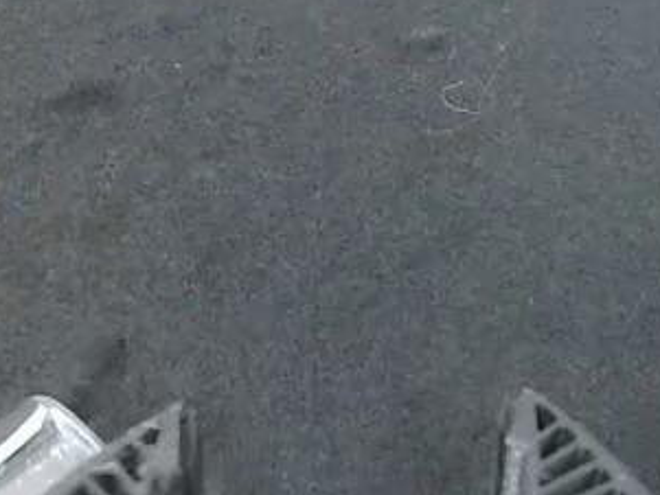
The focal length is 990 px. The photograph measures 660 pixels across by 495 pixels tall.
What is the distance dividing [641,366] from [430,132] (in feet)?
0.249

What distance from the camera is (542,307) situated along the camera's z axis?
0.222 metres

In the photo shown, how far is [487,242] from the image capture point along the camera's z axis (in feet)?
0.758

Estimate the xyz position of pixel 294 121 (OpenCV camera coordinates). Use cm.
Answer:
(-0.9, -3.1, 24.8)

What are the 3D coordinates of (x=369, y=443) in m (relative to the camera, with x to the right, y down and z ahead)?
(0.008, 0.040, 0.203)

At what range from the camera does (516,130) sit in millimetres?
249

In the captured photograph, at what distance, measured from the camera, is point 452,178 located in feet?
0.789

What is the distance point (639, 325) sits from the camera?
0.220m

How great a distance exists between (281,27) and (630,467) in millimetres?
142

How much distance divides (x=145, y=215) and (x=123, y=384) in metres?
0.043

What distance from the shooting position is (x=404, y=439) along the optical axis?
204mm

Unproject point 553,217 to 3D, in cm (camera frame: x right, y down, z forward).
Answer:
(5.2, -0.7, 23.5)

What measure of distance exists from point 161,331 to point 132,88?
7.1cm

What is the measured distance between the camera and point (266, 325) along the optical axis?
0.711 feet

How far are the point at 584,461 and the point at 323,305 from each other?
0.104 meters

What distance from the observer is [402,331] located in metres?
0.217

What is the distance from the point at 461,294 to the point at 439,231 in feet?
0.057

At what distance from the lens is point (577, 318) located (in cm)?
22.1
